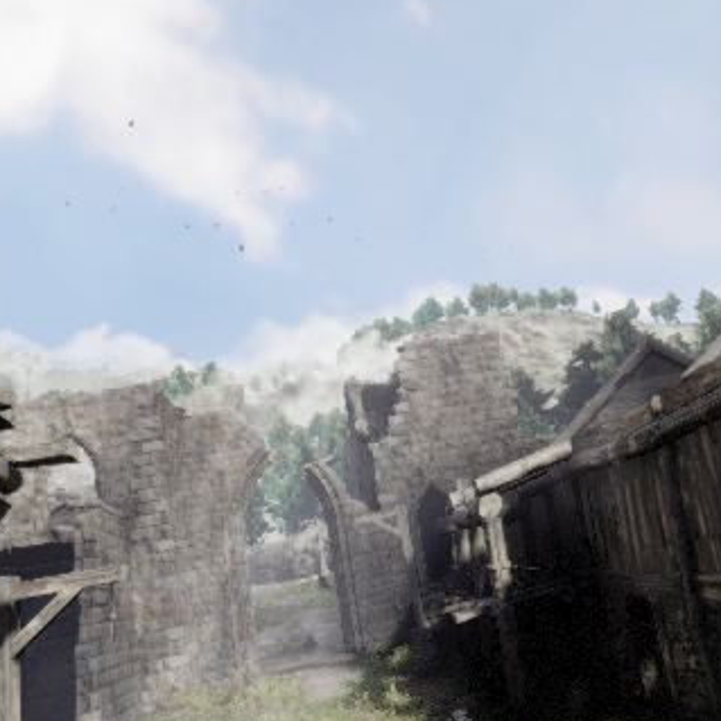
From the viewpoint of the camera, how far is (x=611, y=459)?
532 inches

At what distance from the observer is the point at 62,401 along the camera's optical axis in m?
27.1

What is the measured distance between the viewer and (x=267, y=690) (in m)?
20.9

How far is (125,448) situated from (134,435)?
1.75 ft

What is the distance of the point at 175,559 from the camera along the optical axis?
2556cm

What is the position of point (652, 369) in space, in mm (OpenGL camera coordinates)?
(9157, -309, -21406)

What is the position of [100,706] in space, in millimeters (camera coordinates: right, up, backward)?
(-6304, -8704, -19650)

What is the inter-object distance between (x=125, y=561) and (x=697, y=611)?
19137 mm

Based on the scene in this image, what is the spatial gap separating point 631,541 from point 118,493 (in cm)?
1857

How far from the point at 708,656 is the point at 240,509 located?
748 inches

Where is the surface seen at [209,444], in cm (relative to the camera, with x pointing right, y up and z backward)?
(-518, -302, -2734)

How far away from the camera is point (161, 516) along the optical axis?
25984 millimetres

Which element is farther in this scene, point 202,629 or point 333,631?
point 333,631

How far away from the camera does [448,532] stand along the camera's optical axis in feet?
72.1

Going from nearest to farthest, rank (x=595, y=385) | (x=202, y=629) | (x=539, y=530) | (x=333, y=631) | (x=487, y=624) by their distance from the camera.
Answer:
(x=487, y=624)
(x=539, y=530)
(x=202, y=629)
(x=333, y=631)
(x=595, y=385)

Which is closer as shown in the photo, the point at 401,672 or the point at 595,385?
the point at 401,672

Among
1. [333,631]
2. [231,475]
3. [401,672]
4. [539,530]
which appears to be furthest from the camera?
[333,631]

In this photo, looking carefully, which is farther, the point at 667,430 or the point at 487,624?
the point at 487,624

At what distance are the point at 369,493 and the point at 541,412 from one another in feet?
163

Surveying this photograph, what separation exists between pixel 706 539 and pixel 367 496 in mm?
21445

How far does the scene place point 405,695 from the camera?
60.0 feet

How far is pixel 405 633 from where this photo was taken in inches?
1008

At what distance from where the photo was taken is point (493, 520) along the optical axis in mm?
15452
